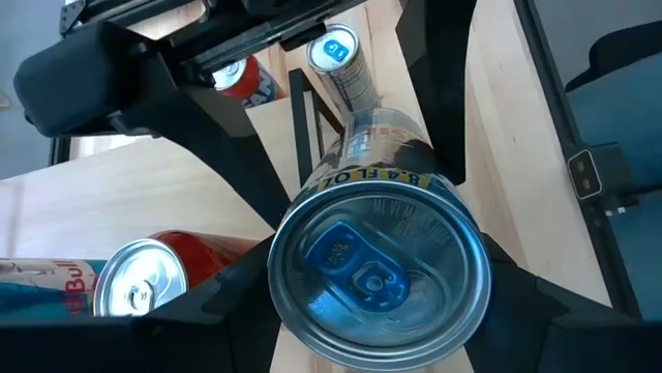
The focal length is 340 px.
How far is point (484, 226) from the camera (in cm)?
36.2
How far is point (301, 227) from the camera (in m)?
0.077
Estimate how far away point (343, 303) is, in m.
0.080
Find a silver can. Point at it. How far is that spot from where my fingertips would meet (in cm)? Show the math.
Where the fingertips would meet: at (365, 248), depth ≈ 11.0 cm
Silver can: at (334, 53), depth ≈ 31.2 cm
Ahead = object depth − fingertip depth = 31.2 − 11.0 = 20.2 cm
Right of the fingertips ≈ -0.9 cm
Down from the fingertips ≈ -14.6 cm
Total distance = √(ahead² + right² + down²) = √(20.2² + (-0.9)² + (-14.6)²) = 24.9 cm
